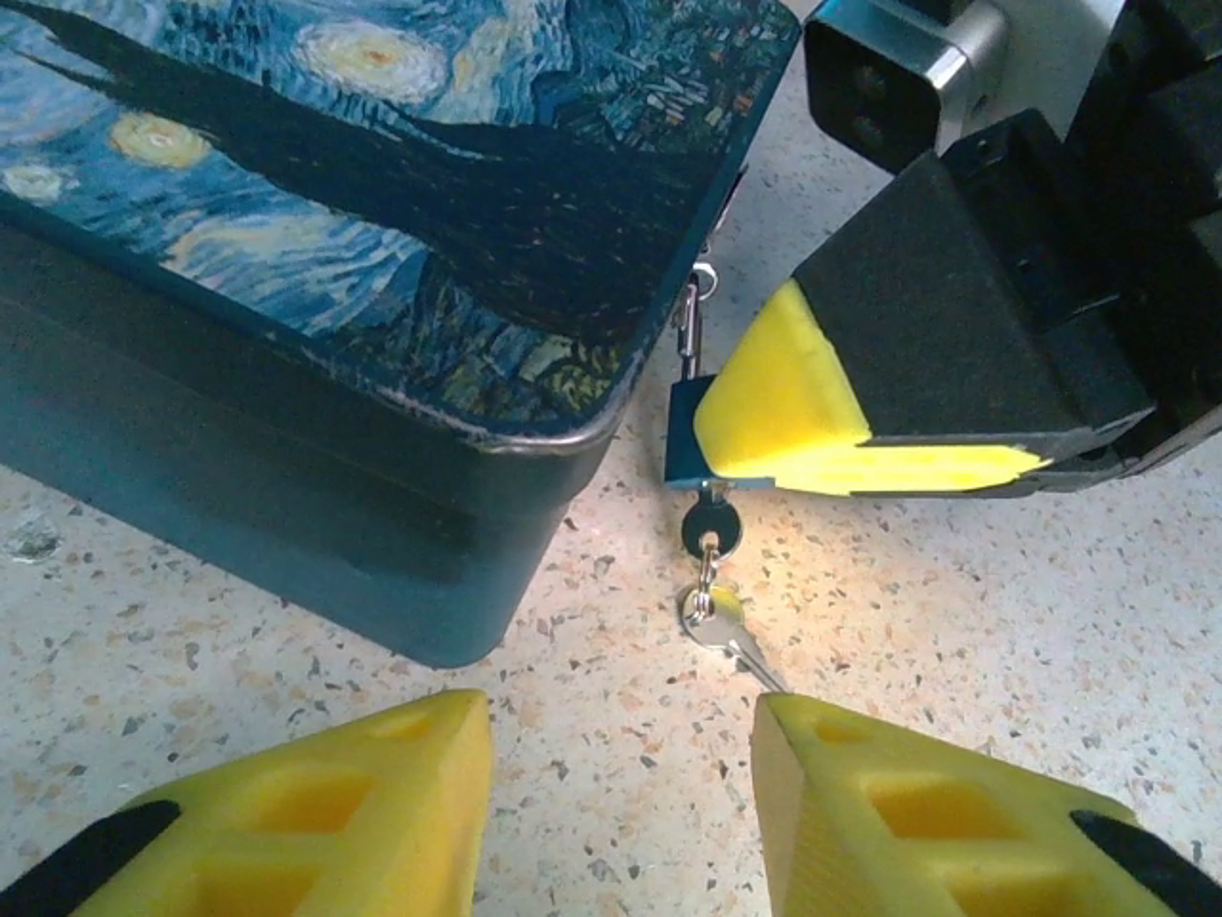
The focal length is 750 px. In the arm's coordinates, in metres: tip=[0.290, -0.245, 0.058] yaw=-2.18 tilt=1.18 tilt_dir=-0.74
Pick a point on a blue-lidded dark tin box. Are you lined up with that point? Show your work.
Blue-lidded dark tin box: at (287, 442)
Where the gripper would land if lowered vertically: (537, 822)
Offset right in the picture ≈ -0.049 m
Offset up in the picture ≈ 0.029 m
Picture right, in the arm's axes = (cos(yaw), sin(yaw)) = (cos(-2.18), sin(-2.18)) = (-0.572, -0.820)
Picture up, in the arm's axes = (-sin(yaw), cos(yaw)) = (0.820, -0.572)
Move = offset right × picture right + offset up × picture up = -0.049 × (-0.572, -0.820) + 0.029 × (0.820, -0.572) = (0.052, 0.024) m
Target = tip + move = (0.290, -0.245) + (0.052, 0.024) = (0.342, -0.221) m
Distance to move = √(0.052² + 0.024²) = 0.057 m
Lined up (within 0.02 m)? 0.057 ≥ 0.02, so no
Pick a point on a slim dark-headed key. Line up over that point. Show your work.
Slim dark-headed key: at (711, 526)
Where the gripper would land if lowered vertically: (537, 822)
Offset right in the picture ≈ 0.032 m
Offset up in the picture ≈ 0.061 m
Picture right, in the arm's axes = (cos(yaw), sin(yaw)) = (cos(-2.18), sin(-2.18)) = (-0.572, -0.820)
Picture up, in the arm's axes = (-sin(yaw), cos(yaw)) = (0.820, -0.572)
Move = offset right × picture right + offset up × picture up = 0.032 × (-0.572, -0.820) + 0.061 × (0.820, -0.572) = (0.032, -0.061) m
Target = tip + move = (0.290, -0.245) + (0.032, -0.061) = (0.322, -0.306) m
Distance to move = √(0.032² + (-0.061)²) = 0.069 m
Already lined up (within 0.02 m)? 0.069 ≥ 0.02, so no
